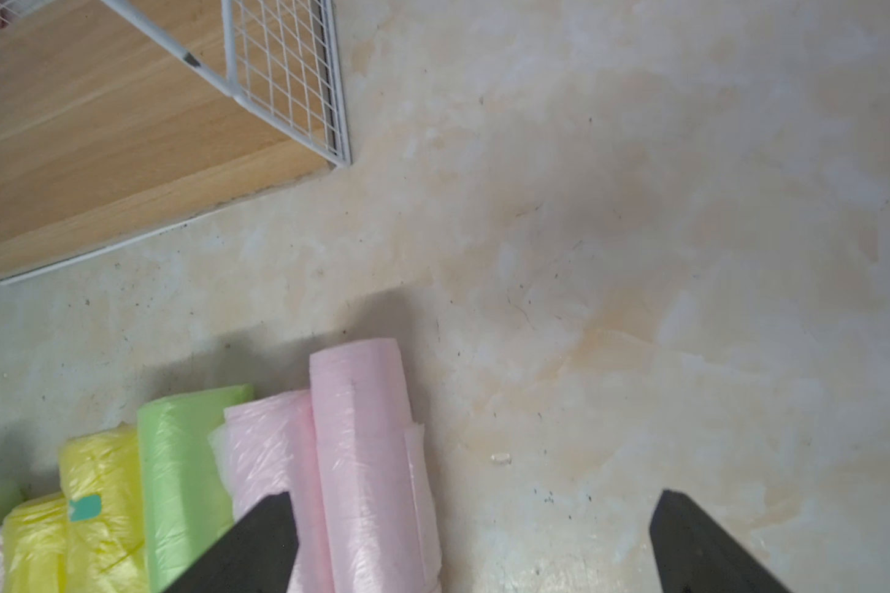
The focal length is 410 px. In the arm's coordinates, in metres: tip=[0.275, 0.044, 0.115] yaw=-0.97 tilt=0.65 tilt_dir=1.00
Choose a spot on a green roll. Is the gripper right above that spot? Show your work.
Green roll: at (184, 497)
Going straight down, the gripper lands at: (542, 414)
Error right in the picture: about -0.162 m
Error up in the picture: about -0.038 m
Picture right, in the arm's axes = (cos(yaw), sin(yaw)) = (cos(-0.97), sin(-0.97)) = (0.565, -0.825)
Picture up, in the arm's axes = (-sin(yaw), cos(yaw)) = (0.825, 0.565)
Move = error right * picture right + error up * picture up = -0.162 * (0.565, -0.825) + (-0.038) * (0.825, 0.565) = (-0.123, 0.112) m
Goal = tip + move = (0.275, 0.044) + (-0.123, 0.112) = (0.152, 0.156) m
Length of the move = sqrt((-0.123)^2 + 0.112^2) = 0.166 m
Lined up (within 0.02 m)? 0.166 >= 0.02, so no
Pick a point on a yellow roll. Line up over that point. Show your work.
Yellow roll: at (99, 458)
Going straight down, the gripper lands at: (542, 414)
Error right in the picture: about -0.216 m
Error up in the picture: about -0.025 m
Picture right, in the arm's axes = (cos(yaw), sin(yaw)) = (cos(-0.97), sin(-0.97)) = (0.565, -0.825)
Picture up, in the arm's axes = (-sin(yaw), cos(yaw)) = (0.825, 0.565)
Move = error right * picture right + error up * picture up = -0.216 * (0.565, -0.825) + (-0.025) * (0.825, 0.565) = (-0.143, 0.164) m
Goal = tip + move = (0.275, 0.044) + (-0.143, 0.164) = (0.132, 0.208) m
Length of the move = sqrt((-0.143)^2 + 0.164^2) = 0.218 m
Lined up before the move (within 0.02 m)? 0.218 >= 0.02, so no
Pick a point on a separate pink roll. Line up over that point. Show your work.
Separate pink roll: at (381, 512)
Going straight down, the gripper lands at: (542, 414)
Error right in the picture: about -0.065 m
Error up in the picture: about -0.036 m
Picture right, in the arm's axes = (cos(yaw), sin(yaw)) = (cos(-0.97), sin(-0.97)) = (0.565, -0.825)
Picture up, in the arm's axes = (-sin(yaw), cos(yaw)) = (0.825, 0.565)
Move = error right * picture right + error up * picture up = -0.065 * (0.565, -0.825) + (-0.036) * (0.825, 0.565) = (-0.066, 0.033) m
Goal = tip + move = (0.275, 0.044) + (-0.066, 0.033) = (0.209, 0.077) m
Length of the move = sqrt((-0.066)^2 + 0.033^2) = 0.074 m
Lined up before the move (within 0.02 m)? 0.074 >= 0.02, so no
